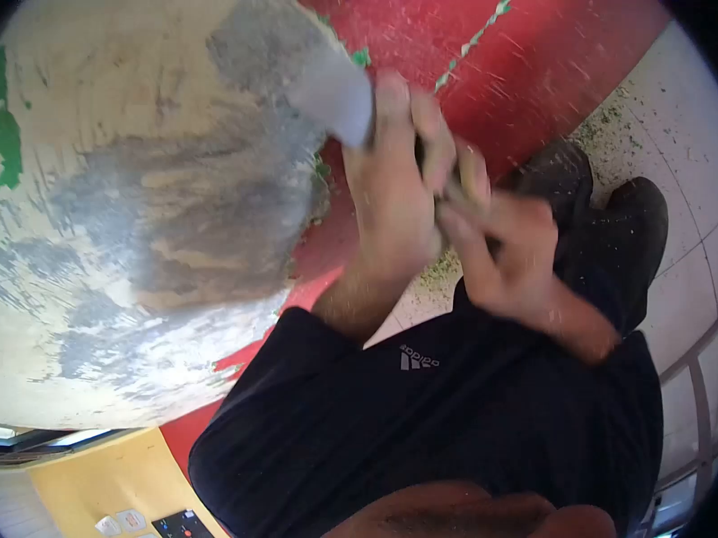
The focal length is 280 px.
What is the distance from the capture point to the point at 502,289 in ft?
0.507

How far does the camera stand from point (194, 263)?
0.205 m

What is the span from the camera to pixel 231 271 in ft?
0.834

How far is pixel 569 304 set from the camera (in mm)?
181

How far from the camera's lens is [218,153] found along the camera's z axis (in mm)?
130

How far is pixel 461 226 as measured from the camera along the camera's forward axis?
0.154m

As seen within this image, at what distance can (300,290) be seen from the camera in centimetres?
44.8
